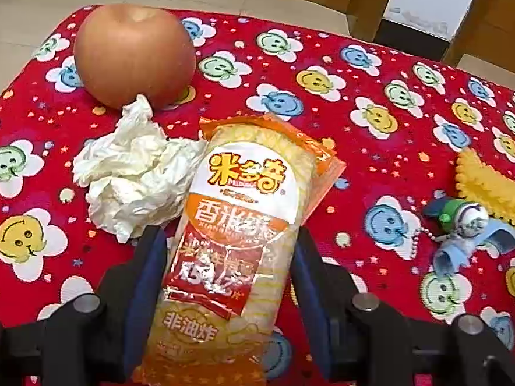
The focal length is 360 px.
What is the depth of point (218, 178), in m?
0.11
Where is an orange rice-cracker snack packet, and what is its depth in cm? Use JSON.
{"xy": [235, 252], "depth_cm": 9.9}
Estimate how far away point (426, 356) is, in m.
0.06
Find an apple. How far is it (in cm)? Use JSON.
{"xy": [133, 55], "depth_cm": 18.6}
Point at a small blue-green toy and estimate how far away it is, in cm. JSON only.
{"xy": [462, 230], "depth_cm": 15.7}
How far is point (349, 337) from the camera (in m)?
0.07
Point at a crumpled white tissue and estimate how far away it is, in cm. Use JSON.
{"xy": [136, 171], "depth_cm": 14.0}
